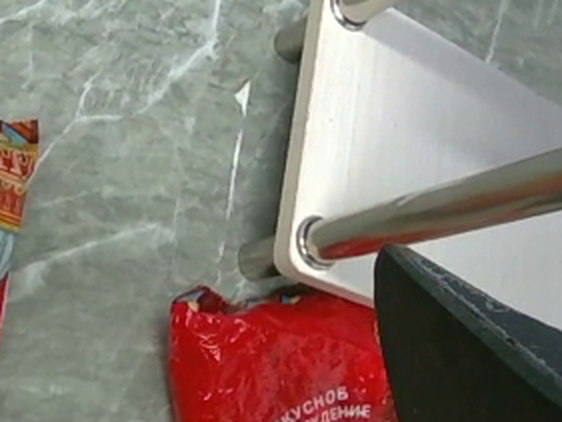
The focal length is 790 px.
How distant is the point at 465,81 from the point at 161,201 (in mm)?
236

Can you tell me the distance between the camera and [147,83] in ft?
1.559

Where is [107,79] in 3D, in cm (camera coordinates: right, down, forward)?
(-10.5, -7.9, 45.8)

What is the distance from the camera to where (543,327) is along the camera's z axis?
0.107 metres

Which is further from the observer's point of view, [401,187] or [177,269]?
[401,187]

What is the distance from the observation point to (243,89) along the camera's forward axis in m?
0.520

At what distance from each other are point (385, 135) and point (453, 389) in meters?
0.396

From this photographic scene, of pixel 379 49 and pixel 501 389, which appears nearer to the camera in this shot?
pixel 501 389

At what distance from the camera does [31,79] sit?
428 mm

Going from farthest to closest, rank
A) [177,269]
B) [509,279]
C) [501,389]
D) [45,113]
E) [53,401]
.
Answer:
[509,279] → [177,269] → [45,113] → [53,401] → [501,389]

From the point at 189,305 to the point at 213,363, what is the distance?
33mm

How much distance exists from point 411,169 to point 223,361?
0.177 meters

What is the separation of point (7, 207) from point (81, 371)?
10.9 cm

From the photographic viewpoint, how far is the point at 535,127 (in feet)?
1.963

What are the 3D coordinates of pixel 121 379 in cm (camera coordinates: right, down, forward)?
(-8.8, 9.2, 42.7)

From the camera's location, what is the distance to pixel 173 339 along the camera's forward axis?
419 millimetres

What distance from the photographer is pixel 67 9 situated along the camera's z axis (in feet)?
1.479

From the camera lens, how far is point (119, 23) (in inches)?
18.56

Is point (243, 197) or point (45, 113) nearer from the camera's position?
point (45, 113)

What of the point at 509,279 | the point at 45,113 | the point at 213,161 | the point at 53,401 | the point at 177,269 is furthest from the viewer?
the point at 509,279

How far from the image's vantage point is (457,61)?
1.837 feet

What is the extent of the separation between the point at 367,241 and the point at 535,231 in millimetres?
211

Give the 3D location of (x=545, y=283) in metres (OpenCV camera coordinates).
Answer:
(0.178, 0.048, 0.563)
